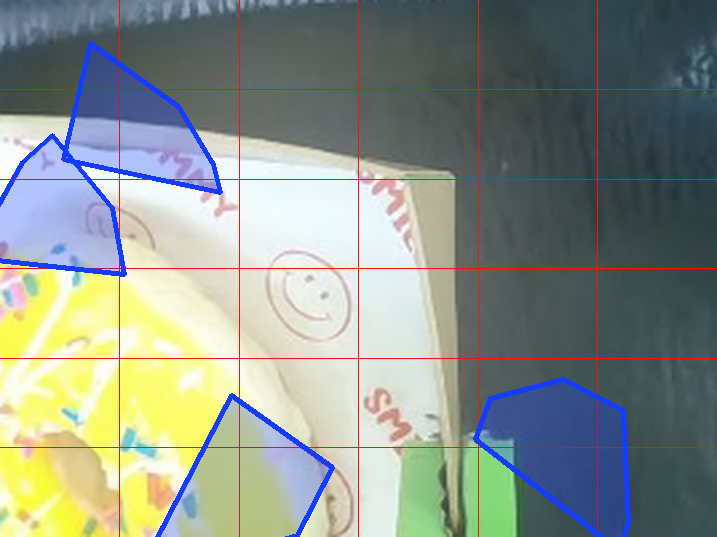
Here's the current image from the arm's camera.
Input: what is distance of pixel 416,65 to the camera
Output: 180 mm.
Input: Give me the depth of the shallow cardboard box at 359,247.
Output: 158 mm.
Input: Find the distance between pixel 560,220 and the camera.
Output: 189 mm.
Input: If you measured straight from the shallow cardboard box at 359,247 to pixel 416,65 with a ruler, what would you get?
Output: 43 mm.
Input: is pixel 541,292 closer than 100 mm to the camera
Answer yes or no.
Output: No.
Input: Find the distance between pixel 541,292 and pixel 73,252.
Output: 94 mm.
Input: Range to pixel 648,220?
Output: 186 mm.
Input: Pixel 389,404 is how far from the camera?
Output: 166 mm.
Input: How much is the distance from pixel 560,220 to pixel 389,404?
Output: 53 mm.
